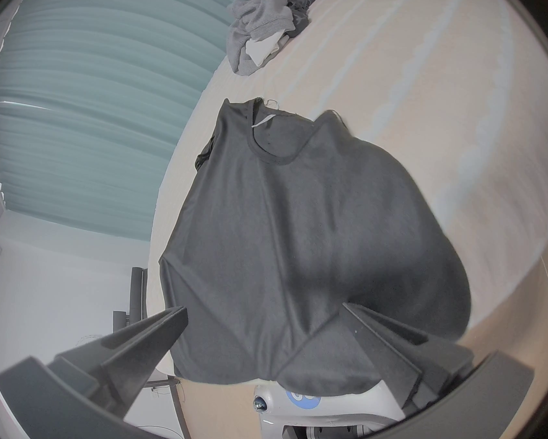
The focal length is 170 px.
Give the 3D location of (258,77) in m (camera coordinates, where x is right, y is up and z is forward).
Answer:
(-0.027, 0.300, 0.293)

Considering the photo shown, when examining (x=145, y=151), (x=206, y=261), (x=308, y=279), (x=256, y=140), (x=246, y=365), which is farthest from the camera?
(x=145, y=151)

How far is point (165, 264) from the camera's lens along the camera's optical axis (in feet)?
1.541

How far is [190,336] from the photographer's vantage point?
0.264m

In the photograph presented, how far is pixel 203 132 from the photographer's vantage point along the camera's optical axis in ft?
1.676

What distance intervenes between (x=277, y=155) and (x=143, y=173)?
201.4 cm

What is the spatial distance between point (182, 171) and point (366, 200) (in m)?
0.693

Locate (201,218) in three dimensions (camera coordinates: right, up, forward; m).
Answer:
(-0.145, 0.002, 0.317)

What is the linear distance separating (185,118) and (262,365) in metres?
1.829

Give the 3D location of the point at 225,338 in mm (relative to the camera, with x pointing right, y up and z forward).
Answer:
(-62, -157, 186)

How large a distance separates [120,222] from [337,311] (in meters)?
2.750

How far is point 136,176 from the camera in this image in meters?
1.500

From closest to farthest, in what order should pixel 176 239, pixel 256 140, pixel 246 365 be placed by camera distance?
pixel 246 365
pixel 256 140
pixel 176 239

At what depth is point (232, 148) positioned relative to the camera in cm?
27.9

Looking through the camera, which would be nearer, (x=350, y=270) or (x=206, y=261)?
(x=350, y=270)

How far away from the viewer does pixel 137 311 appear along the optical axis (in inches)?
60.19

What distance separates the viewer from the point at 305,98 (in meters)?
0.181

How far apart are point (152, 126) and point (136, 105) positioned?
0.838ft

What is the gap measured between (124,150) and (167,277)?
1674 mm

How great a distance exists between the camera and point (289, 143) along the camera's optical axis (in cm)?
17.5

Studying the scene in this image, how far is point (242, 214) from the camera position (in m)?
0.214

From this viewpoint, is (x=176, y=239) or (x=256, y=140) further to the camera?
(x=176, y=239)
